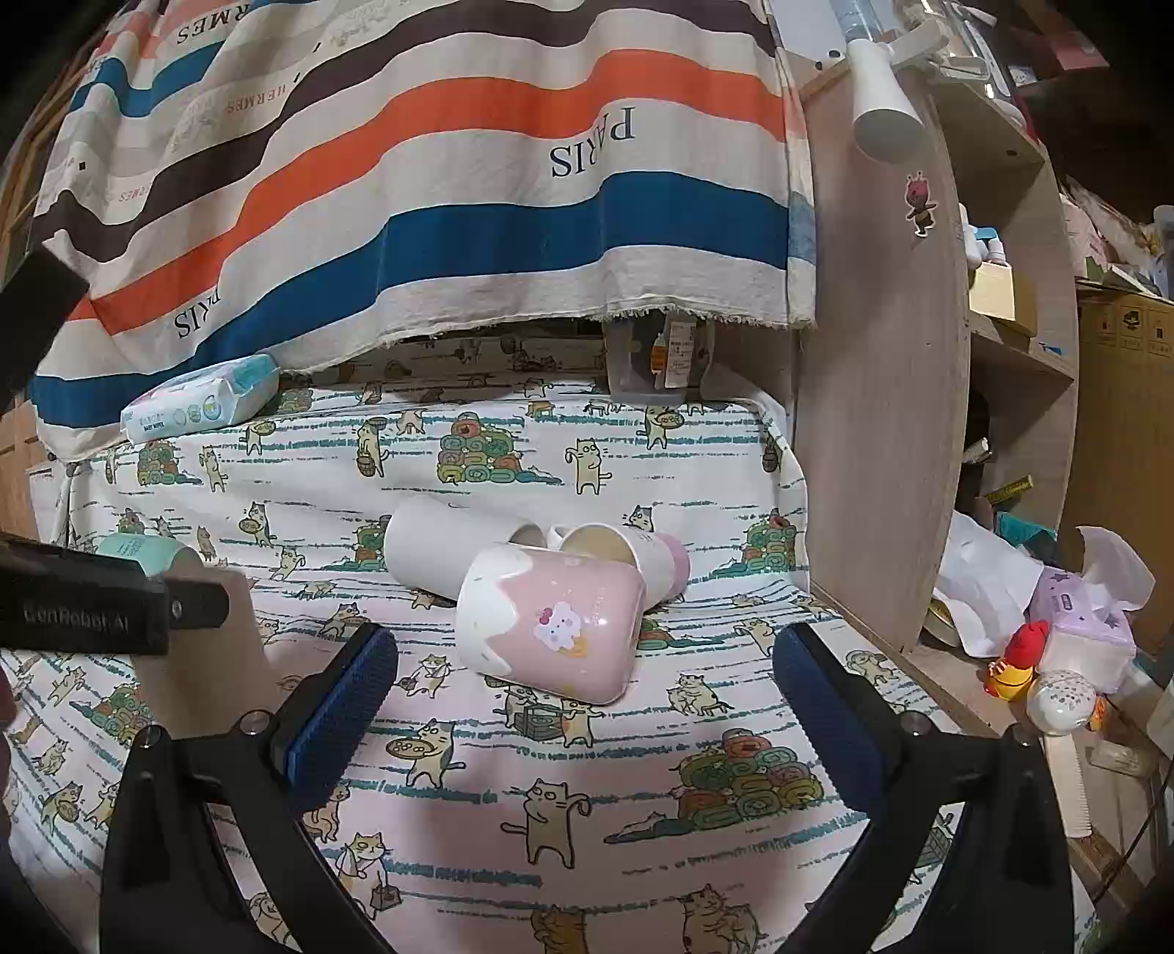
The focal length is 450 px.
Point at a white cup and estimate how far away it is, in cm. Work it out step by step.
Pixel: (434, 538)
Edge pixels: (450, 599), (470, 508)
Size in pixels = sqrt((470 - 450)**2 + (599 - 508)**2) = 93 px
Real size ~ 7.4 cm
Distance = focal length * real size / size in pixels = 450 * 7.4 / 93 = 35.8 cm
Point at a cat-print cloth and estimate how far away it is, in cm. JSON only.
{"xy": [495, 816], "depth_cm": 16.5}
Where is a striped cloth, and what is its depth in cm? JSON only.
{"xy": [312, 183], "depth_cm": 31.8}
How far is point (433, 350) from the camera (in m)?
0.514
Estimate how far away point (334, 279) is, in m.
0.364
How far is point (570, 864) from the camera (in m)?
0.143
